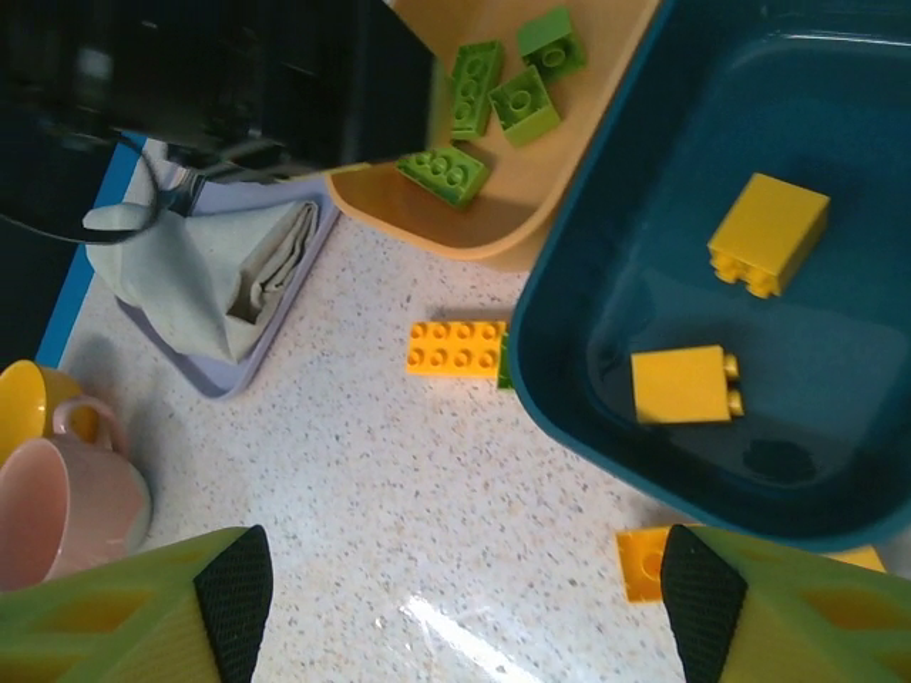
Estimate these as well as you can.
- If a sideways scanning beam hits the yellow brick at pixel [444, 349] after the square yellow lego at pixel [770, 231], is it travelling toward the left or right?
- Left.
- If the photo were rotated 180 degrees, which side of the long yellow lego at pixel [641, 548] would the yellow brick at pixel [444, 349] be on, left or right?
- Right.
- Which border of the image, left or right, is nearer to the square yellow lego at pixel [770, 231]?
- Right.
- After a quarter turn to the right, which edge would the long yellow lego at pixel [641, 548] be closer to, the bottom or top?
- Bottom.
- Taking the top-left corner as the origin, which would have the minimum y pixel coordinate, the small green lego at pixel [527, 113] or the yellow brick at pixel [444, 349]?
- The small green lego.
